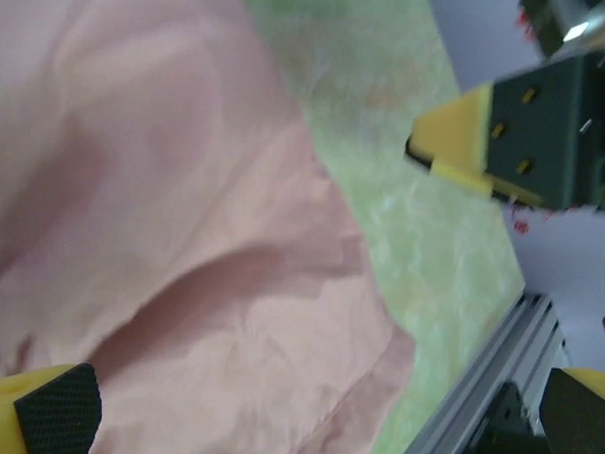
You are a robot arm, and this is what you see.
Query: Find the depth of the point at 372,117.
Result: 0.416 m.
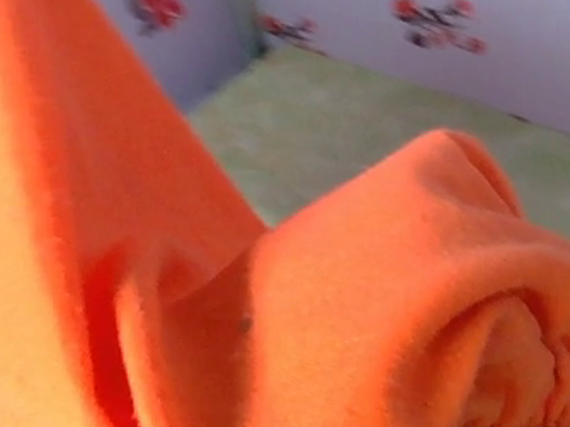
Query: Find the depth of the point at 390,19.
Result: 0.776 m.
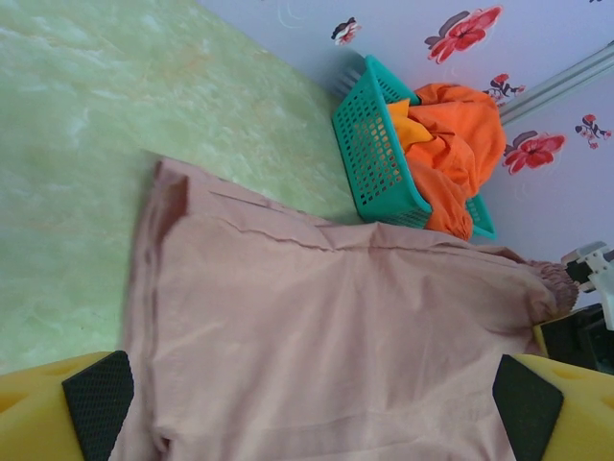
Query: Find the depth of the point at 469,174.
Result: 0.619 m.
